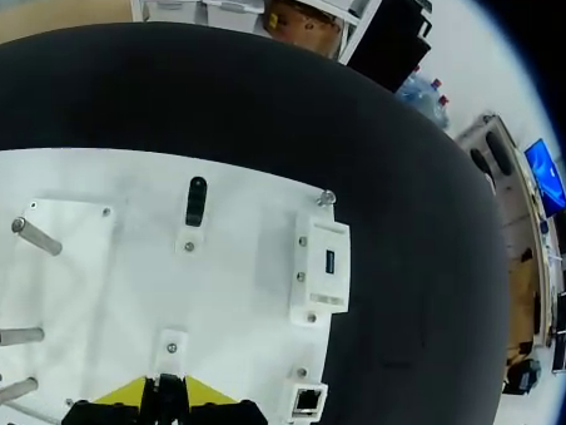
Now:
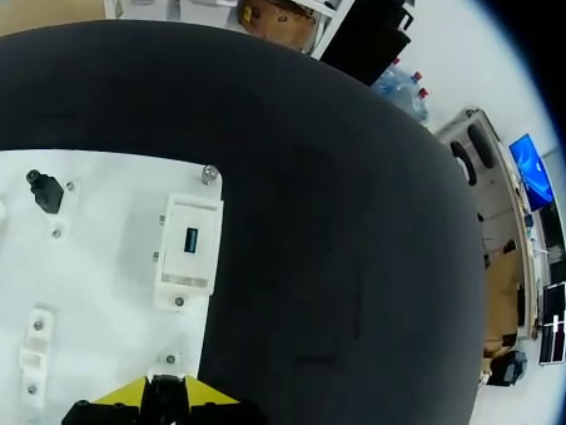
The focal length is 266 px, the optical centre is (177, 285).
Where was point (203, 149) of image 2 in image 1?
[311, 172]
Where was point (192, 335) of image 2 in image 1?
[317, 348]
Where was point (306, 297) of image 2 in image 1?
[392, 311]
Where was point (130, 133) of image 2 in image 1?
[244, 147]
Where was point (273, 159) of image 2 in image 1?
[364, 185]
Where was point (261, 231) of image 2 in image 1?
[361, 252]
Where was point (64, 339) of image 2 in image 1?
[199, 358]
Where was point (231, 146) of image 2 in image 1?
[332, 170]
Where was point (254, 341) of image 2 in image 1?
[358, 350]
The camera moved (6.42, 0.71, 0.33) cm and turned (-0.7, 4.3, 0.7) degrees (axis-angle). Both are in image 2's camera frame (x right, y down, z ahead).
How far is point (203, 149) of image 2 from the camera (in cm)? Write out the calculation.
Same point in image 1: (311, 172)
Lens distortion: too large to triangulate
Depth by eye ≈ 16.0 cm
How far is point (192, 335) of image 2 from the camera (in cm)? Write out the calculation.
Same point in image 1: (317, 348)
Lens distortion: too large to triangulate
Depth by eye ≈ 13.9 cm
